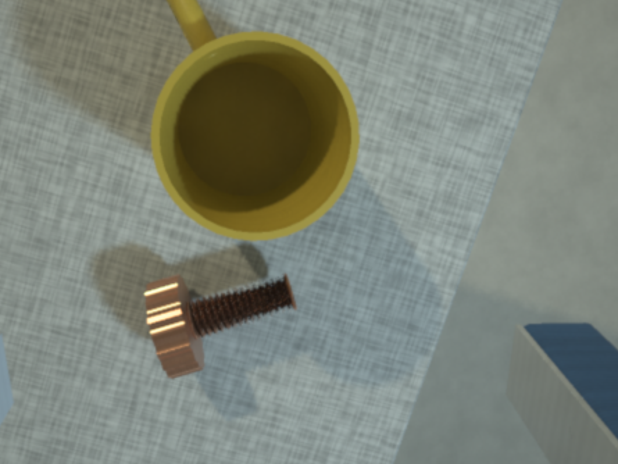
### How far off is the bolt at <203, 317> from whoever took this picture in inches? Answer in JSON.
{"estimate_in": 10.6}

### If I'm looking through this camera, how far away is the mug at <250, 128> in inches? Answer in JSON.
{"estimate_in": 11.1}

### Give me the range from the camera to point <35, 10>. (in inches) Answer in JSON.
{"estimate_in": 10.1}

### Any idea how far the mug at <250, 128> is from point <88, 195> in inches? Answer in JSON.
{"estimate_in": 3.6}

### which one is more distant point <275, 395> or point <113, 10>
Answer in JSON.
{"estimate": "point <275, 395>"}

